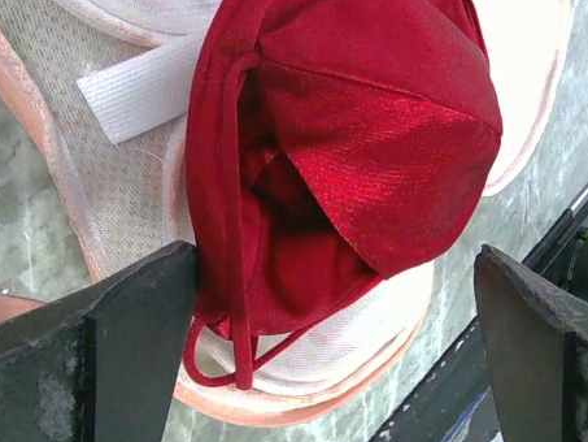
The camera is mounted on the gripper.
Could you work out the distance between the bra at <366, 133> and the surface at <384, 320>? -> approx. 0.134 m
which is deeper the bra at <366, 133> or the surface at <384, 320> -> the surface at <384, 320>
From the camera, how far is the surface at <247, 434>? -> approx. 0.271 m
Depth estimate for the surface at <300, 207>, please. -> approx. 0.169 m
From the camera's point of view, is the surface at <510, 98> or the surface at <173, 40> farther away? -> the surface at <510, 98>
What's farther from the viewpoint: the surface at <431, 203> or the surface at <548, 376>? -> the surface at <431, 203>
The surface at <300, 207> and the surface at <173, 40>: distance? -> approx. 0.075 m
